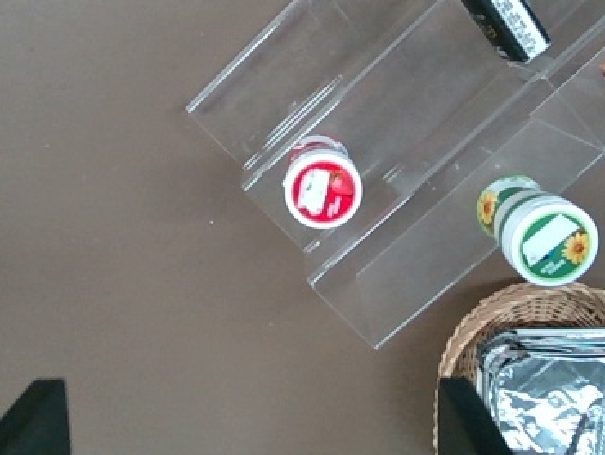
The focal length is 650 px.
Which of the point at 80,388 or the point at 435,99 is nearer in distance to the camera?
the point at 435,99

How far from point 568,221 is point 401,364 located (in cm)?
34.5

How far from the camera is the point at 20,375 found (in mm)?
681

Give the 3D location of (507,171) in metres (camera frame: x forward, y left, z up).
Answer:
(0.529, -0.168, 0.046)

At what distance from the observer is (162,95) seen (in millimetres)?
585

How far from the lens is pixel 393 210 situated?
592mm

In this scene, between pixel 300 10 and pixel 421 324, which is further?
pixel 421 324

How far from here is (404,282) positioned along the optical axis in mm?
556

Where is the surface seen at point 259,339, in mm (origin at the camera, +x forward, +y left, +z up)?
(667, 44, -112)

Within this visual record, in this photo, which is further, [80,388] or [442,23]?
[80,388]

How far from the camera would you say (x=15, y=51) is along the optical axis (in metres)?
0.569

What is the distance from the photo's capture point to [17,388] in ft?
2.247

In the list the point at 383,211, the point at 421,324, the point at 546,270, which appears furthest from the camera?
the point at 421,324

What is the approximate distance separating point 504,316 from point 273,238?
233 millimetres

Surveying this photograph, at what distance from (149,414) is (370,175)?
0.339 m

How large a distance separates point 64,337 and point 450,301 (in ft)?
1.279

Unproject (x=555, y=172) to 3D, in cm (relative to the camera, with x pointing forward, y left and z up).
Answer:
(50.7, -19.7, 4.3)

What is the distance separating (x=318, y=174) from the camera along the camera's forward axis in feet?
1.331

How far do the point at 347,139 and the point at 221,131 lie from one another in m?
0.117

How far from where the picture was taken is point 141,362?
0.676 meters

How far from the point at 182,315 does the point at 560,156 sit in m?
0.383

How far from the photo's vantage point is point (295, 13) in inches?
22.02

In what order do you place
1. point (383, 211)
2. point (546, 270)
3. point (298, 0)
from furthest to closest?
1. point (383, 211)
2. point (298, 0)
3. point (546, 270)
